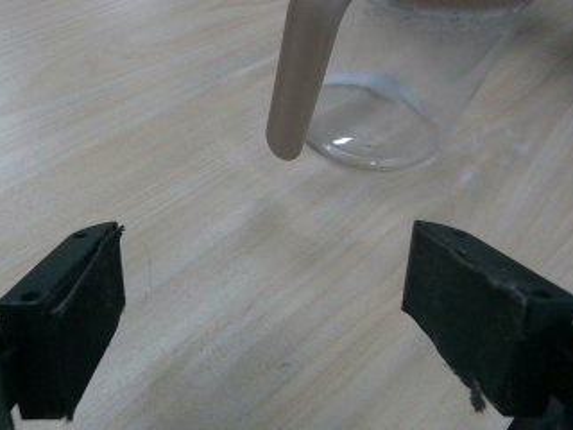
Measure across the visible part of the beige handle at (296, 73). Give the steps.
Physical size ≈ 1.6 cm
Edges: (277, 67), (322, 81)
Apparent size = √((322 − 277)² + (81 − 67)²) = 47 px
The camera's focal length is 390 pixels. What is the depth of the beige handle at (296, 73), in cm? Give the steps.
Depth = focal length × physical size / apparent size = 390 × 1.6 / 47 = 13.3 cm
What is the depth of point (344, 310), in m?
0.143
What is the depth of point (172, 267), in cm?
15.1
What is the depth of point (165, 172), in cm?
18.0
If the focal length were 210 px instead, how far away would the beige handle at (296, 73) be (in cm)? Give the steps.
Depth = focal length × physical size / apparent size = 210 × 1.6 / 47 = 7.1 cm
